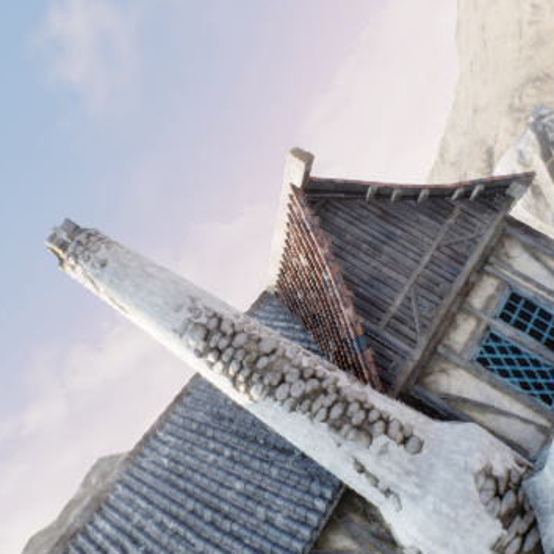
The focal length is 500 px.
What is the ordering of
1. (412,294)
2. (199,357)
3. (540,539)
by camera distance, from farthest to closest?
(412,294)
(199,357)
(540,539)

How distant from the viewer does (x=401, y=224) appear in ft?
26.1

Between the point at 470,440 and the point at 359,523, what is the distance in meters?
1.86

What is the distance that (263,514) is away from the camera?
6.14 m

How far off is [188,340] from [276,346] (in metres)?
1.10

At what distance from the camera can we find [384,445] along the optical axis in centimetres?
545

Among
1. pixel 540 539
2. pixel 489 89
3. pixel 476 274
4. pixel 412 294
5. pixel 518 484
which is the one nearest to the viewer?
pixel 540 539

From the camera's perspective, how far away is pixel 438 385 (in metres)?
6.65

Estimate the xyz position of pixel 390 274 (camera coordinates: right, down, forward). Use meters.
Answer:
(1.64, 0.03, 7.40)

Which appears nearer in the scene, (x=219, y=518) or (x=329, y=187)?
(x=219, y=518)

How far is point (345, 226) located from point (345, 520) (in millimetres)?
4234

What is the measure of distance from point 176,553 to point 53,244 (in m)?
4.52

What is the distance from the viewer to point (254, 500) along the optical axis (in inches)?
252

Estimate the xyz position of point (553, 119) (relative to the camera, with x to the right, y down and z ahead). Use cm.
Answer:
(1686, -927, 3268)

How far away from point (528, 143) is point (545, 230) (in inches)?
225

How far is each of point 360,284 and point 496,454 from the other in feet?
9.53

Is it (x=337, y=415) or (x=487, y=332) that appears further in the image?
(x=487, y=332)

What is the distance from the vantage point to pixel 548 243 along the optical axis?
8319mm

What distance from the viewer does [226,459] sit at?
7175mm

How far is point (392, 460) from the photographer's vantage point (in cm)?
540

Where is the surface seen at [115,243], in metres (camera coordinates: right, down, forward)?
(-2.21, -0.40, 6.91)

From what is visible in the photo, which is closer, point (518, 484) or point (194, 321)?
point (518, 484)

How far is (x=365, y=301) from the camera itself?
7088 millimetres
